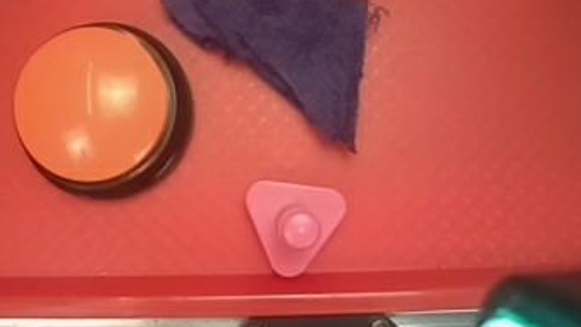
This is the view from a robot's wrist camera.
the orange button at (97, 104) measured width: 0.076 metres.
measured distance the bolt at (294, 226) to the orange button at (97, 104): 0.106 metres.
